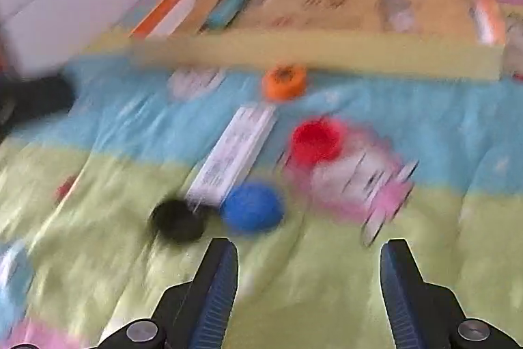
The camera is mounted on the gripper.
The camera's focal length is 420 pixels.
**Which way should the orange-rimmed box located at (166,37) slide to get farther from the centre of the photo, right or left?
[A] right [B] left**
B

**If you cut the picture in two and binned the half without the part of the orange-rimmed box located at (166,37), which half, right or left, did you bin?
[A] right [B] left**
A

